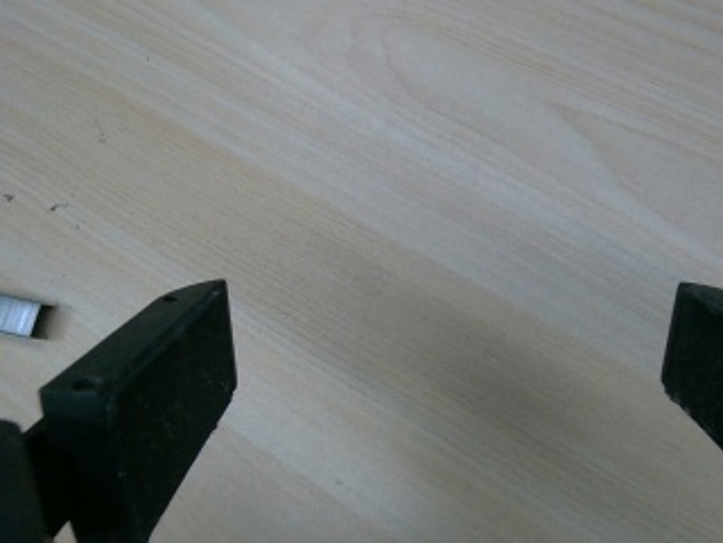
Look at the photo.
- Find the distance between pixel [382, 270] and the camera. (Unit: inches)
- From the look of it, pixel [382, 270] is 6.6 inches from the camera.
- Find the distance between pixel [715, 114] and the camera. (Unit: inches)
- From the look of it, pixel [715, 114] is 6.2 inches from the camera.
- Find the distance between pixel [147, 458] and the camera. (Unit: inches)
- From the look of it, pixel [147, 458] is 2.8 inches from the camera.
- Find the distance between pixel [5, 297] and the camera. (Unit: inches)
- From the look of it, pixel [5, 297] is 7.2 inches from the camera.
- Find the distance between pixel [236, 132] and the camera. (Unit: inches)
- From the look of it, pixel [236, 132] is 7.4 inches from the camera.
- Find the distance between pixel [312, 510] and the camera. (Unit: inches)
- From the look of it, pixel [312, 510] is 6.1 inches from the camera.
- What is the distance between the camera and pixel [28, 84]? (Unit: inches)
- The distance between the lens and pixel [28, 84] is 8.3 inches.
